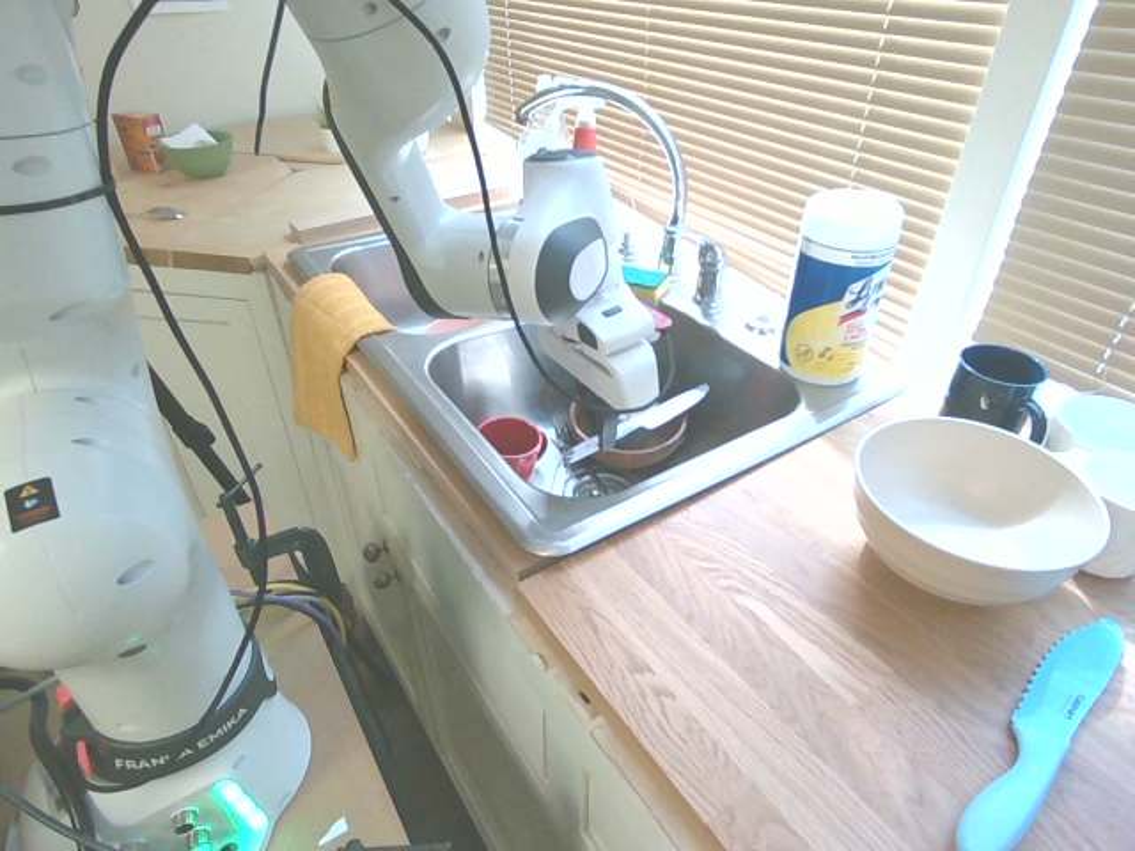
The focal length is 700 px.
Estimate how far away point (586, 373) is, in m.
0.76
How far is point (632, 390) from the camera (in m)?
0.69
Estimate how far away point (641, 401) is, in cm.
69.9
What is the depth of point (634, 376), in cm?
68.4
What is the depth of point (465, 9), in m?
0.41
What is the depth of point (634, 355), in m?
0.68
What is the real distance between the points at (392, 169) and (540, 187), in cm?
12.9
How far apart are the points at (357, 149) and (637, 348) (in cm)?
31.0
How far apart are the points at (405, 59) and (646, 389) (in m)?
0.38
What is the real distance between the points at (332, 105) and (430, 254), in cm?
15.8
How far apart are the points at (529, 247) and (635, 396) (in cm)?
19.3
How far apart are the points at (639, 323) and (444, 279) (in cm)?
19.0
